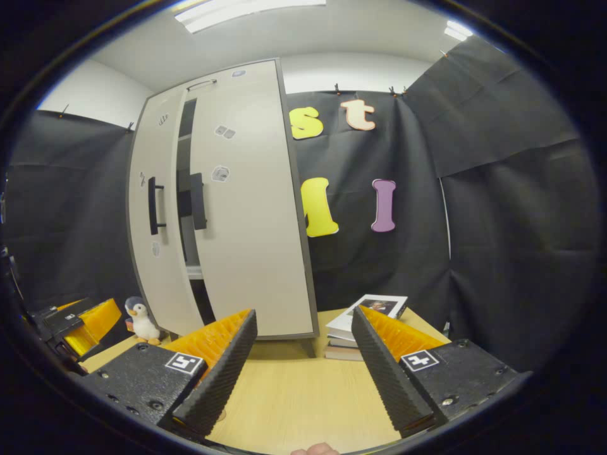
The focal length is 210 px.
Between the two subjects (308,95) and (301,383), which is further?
(308,95)

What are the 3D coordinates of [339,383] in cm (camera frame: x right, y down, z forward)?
(10.9, 50.3, 40.3)

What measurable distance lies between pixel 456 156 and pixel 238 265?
41.10 inches

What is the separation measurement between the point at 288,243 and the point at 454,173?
2.932 feet

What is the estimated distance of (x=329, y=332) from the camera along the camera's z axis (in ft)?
1.907

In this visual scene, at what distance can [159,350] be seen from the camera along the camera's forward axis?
0.062 meters

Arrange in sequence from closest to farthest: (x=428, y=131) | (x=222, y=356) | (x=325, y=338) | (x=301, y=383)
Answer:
(x=222, y=356)
(x=301, y=383)
(x=325, y=338)
(x=428, y=131)

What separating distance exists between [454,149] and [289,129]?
81.0 centimetres

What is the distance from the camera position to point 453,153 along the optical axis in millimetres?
719

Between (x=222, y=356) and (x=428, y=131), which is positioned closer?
(x=222, y=356)

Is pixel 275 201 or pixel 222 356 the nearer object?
pixel 222 356

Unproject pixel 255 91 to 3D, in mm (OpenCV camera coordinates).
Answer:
(-134, -442, 444)

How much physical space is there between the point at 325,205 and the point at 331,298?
0.537 metres

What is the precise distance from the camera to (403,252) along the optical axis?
94.9 centimetres

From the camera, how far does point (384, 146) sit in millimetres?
926

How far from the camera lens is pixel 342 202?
0.933 meters

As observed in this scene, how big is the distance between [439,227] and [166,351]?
1147 mm

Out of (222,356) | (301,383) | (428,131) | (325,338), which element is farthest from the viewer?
(428,131)

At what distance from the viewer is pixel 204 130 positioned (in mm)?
438

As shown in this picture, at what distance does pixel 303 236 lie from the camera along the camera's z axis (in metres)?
0.470

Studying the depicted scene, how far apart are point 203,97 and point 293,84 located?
35.20 inches

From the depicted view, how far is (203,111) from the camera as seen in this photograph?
17.20 inches

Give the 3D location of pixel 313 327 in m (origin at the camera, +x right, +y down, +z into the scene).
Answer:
(0.031, 0.313, 0.495)
